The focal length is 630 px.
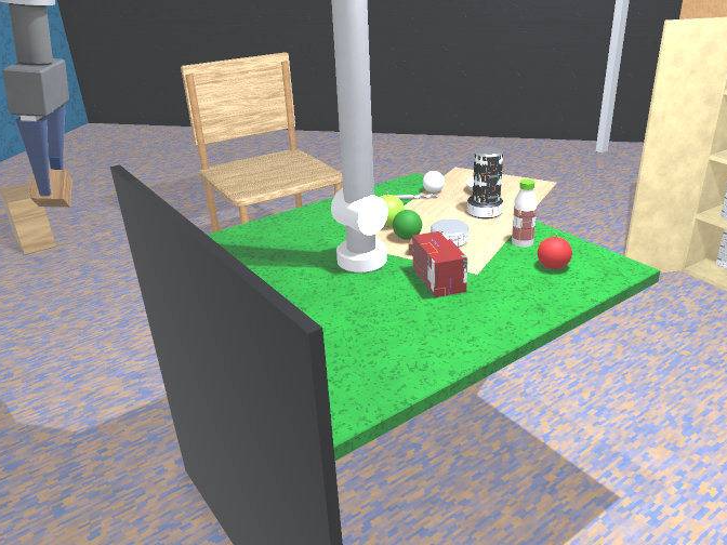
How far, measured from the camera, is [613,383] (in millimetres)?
1954

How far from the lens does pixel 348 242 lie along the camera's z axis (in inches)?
50.96

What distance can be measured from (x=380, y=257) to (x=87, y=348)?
1433 millimetres

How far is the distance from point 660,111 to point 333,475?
1926mm

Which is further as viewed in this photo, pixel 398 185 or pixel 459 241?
pixel 398 185

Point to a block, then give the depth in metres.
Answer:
(57, 190), 0.877 metres

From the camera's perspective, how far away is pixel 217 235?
1.485m

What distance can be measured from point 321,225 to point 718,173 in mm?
1734

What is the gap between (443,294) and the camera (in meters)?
1.192

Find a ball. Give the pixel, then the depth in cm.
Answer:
(433, 182), 162.1 cm

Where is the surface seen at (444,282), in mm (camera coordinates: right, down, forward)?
(151, 19, 1181)

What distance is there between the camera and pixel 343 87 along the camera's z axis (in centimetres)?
113.9

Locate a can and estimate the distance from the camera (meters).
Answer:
(487, 175), 1.448 meters

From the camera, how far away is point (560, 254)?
4.033 feet

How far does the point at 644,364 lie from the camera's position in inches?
79.80

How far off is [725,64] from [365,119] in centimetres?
165.8

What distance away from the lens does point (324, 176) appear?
2.374 meters

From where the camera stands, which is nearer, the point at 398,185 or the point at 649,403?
the point at 398,185

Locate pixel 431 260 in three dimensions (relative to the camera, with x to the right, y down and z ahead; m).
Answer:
(0.126, -0.023, 1.175)
